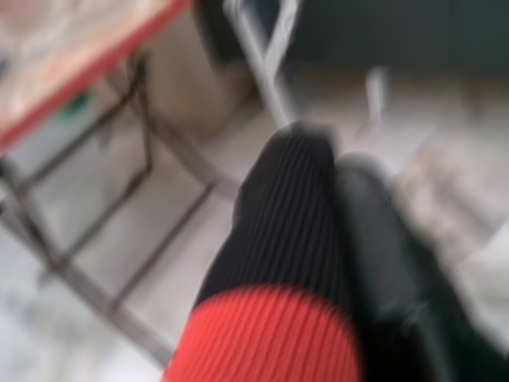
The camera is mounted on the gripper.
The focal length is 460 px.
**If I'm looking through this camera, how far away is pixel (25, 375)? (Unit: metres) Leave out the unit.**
1.174

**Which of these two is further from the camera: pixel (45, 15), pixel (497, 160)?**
pixel (497, 160)

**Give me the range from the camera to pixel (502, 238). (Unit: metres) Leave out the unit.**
1.025

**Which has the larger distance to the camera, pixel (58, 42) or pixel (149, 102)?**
pixel (149, 102)

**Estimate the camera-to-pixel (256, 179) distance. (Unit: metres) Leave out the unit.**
0.080

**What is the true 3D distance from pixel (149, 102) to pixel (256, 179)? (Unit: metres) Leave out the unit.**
1.052

